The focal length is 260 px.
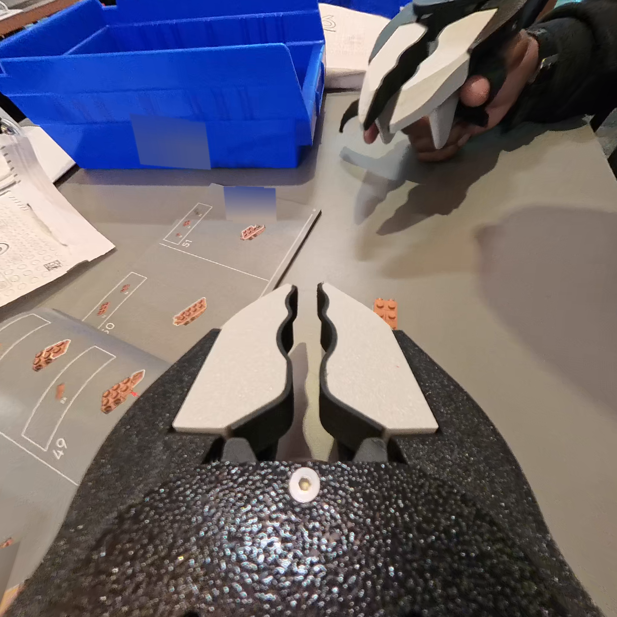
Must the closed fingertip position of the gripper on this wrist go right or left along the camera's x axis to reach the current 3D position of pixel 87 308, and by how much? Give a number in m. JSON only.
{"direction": "left", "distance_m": 0.174}

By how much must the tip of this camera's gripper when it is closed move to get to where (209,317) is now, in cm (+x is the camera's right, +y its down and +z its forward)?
(-7.3, 1.7, 5.0)

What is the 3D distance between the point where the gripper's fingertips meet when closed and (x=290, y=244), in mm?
95

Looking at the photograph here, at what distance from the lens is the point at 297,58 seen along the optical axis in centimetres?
34.6

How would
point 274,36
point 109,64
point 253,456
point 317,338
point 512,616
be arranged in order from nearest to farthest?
point 512,616, point 253,456, point 317,338, point 109,64, point 274,36

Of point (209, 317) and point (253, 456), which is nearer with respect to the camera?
point (253, 456)

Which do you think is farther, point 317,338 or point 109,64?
point 109,64

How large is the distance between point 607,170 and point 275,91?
1.060ft

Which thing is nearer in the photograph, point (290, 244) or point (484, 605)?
point (484, 605)

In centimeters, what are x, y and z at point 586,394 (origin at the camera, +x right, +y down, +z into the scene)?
(16.4, 5.1, 15.3)

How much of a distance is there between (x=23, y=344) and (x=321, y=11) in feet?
1.816

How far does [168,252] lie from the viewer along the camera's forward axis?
9.06 inches

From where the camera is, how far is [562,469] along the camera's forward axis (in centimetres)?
13.6

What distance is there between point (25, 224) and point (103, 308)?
16.0 centimetres

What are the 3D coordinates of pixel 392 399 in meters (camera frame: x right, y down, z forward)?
(0.023, 0.025, 0.070)

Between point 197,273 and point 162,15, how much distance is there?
0.373 metres

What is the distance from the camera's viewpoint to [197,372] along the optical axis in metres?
0.077

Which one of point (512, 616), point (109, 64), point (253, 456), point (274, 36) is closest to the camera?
point (512, 616)

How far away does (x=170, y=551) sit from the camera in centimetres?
4.1

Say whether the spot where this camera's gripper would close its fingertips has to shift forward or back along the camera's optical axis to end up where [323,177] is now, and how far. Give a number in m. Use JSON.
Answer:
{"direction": "forward", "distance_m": 0.132}

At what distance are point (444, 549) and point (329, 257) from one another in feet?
0.643

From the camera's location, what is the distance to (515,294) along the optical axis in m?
0.190

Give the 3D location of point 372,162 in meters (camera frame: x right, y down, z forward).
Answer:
(0.070, -0.160, 0.283)

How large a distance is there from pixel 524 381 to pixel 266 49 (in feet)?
0.956

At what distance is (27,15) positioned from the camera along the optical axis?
1.112 m

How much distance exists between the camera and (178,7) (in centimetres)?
32.2

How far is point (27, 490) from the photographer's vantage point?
130 mm
